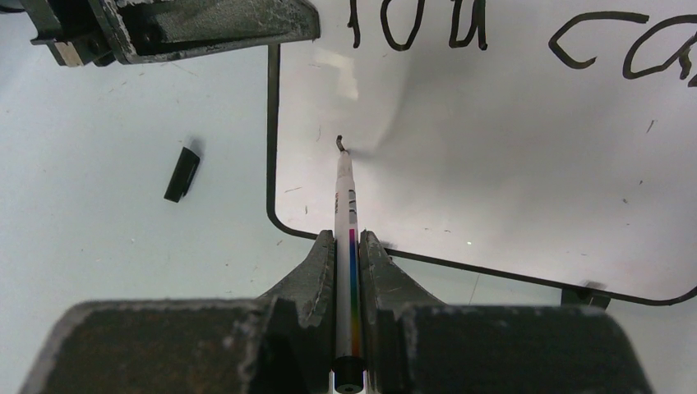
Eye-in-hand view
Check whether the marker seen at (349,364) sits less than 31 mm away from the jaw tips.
Nope.

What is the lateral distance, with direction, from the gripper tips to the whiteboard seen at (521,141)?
8.9 cm to the right.

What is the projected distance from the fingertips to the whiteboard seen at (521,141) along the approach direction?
5.7 cm.

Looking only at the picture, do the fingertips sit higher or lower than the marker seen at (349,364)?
Higher.

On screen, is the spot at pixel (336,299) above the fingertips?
Nope.

